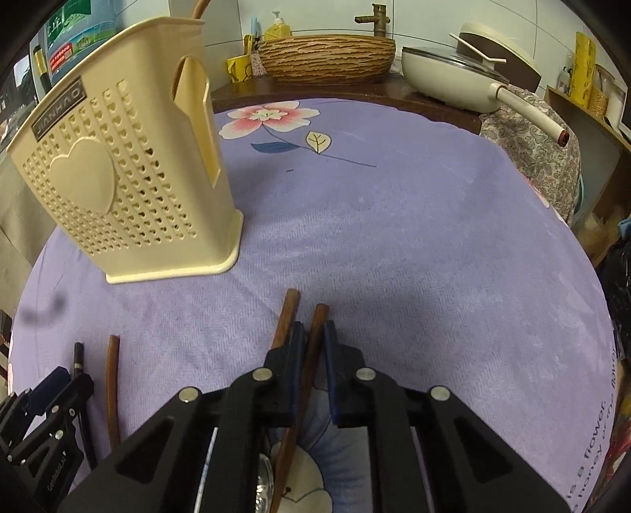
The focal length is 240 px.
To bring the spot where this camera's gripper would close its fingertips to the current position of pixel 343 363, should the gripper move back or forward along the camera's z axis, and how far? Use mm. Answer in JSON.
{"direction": "back", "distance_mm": 43}

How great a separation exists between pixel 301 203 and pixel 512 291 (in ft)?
0.573

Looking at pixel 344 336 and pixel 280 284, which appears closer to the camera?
pixel 344 336

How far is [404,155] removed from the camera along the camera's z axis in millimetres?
231

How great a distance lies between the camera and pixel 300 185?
0.206 metres

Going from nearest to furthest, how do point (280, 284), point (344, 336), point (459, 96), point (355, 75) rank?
point (344, 336) < point (280, 284) < point (459, 96) < point (355, 75)

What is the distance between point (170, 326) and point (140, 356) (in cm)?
3.1

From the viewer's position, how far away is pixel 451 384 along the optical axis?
0.101 metres

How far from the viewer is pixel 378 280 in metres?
0.144

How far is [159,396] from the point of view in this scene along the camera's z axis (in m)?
0.106

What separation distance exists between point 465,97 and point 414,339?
538 millimetres

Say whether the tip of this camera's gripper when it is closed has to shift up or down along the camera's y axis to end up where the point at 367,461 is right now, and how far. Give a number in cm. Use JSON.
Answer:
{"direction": "down", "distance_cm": 5.5}

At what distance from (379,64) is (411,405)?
66.9 cm

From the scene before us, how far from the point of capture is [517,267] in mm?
134

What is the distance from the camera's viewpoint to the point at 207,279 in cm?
15.4

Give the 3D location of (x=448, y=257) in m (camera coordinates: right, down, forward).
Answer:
(0.091, -0.007, 0.148)

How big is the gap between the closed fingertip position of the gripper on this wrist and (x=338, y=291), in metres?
0.029

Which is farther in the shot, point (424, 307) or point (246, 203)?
point (246, 203)

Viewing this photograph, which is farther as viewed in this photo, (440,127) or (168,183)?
(440,127)

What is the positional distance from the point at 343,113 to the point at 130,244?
1.107 feet

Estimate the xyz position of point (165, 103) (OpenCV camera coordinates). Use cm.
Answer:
(-6.0, -6.6, 6.6)

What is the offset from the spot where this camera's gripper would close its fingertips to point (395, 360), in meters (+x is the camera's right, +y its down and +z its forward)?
(0.041, 0.012, -0.015)

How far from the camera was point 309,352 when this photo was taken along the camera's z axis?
11.8cm

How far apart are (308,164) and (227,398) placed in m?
0.218

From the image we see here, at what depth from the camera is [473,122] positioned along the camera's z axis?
38.3cm

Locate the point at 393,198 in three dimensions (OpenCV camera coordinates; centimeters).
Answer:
(6.5, -5.7, 18.8)

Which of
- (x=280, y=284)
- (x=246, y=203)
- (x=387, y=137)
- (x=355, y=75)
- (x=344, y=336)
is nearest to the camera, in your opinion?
(x=344, y=336)
